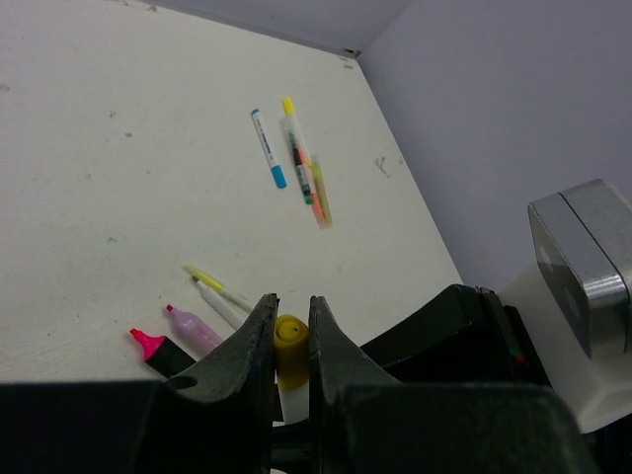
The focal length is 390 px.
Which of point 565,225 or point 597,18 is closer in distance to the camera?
point 565,225

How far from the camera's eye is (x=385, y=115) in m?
0.86

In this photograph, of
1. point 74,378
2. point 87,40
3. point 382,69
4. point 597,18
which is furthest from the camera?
point 382,69

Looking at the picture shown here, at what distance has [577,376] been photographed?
133 mm

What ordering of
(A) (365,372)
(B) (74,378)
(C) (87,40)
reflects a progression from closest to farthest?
(A) (365,372) < (B) (74,378) < (C) (87,40)

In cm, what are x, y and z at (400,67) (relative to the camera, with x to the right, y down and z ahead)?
(16.8, -37.0, 82.2)

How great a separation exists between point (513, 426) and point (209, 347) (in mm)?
364

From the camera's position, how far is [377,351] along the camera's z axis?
6.69 inches

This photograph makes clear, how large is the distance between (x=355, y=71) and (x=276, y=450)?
77.8cm

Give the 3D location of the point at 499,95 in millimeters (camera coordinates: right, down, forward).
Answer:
(323, -264, 697)

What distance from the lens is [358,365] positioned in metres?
0.08

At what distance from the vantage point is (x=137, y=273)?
36.1 centimetres

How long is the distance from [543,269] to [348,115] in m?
0.62

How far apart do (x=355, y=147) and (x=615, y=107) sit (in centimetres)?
40.7

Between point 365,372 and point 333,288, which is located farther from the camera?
point 333,288

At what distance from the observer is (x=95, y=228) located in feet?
1.16

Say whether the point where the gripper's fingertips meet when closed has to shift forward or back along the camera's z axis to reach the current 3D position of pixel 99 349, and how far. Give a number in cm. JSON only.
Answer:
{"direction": "forward", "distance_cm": 16.9}

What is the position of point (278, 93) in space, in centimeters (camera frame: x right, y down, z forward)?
(-6.8, -23.1, 60.6)

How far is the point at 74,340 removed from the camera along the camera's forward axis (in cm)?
30.9

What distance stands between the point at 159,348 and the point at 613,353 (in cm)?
32.2

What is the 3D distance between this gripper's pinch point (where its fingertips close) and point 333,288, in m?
0.37

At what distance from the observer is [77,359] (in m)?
0.30

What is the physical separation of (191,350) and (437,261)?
489mm

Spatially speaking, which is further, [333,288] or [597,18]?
[597,18]

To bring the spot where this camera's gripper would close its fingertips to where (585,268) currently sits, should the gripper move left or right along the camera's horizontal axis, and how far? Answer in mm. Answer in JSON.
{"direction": "right", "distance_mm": 79}

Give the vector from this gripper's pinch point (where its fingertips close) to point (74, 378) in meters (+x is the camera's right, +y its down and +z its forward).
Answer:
(-0.186, 0.084, 0.151)

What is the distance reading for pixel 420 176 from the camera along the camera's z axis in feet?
2.71
